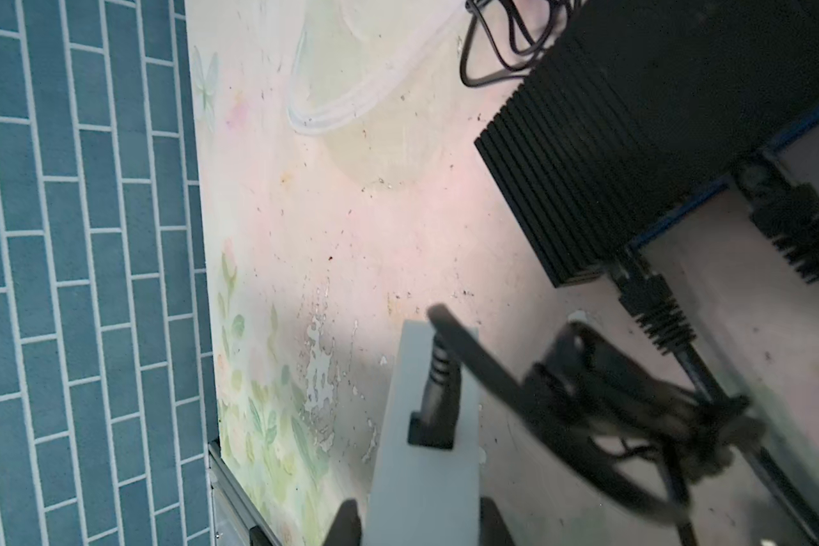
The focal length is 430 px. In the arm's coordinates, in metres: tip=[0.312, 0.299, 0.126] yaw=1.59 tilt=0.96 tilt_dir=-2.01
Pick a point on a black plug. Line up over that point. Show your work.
Black plug: pixel (433, 404)
Where the gripper would land: (640, 399)
Offset right in the image ≈ 0.005 m, ignoring height (the point only appears left of the landing spot because of the viewpoint)
Offset up in the image ≈ 0.026 m
Image right, in the arm's axes = (cos(yaw), sin(yaw)) = (cos(1.59), sin(1.59)) = (-0.019, 1.000)
Image up, in the arm's axes = (-sin(yaw), cos(yaw)) = (-1.000, -0.019)
Move = offset right × image right + offset up × image up = 0.005 × (-0.019, 1.000) + 0.026 × (-1.000, -0.019) = (-0.026, 0.005) m
Goal = tip + move = (0.312, 0.299) + (-0.026, 0.005) = (0.286, 0.304) m
Length of the move = √((-0.026)² + 0.005²) = 0.026 m
Lined up before the move (within 0.02 m)? 0.026 ≥ 0.02, so no
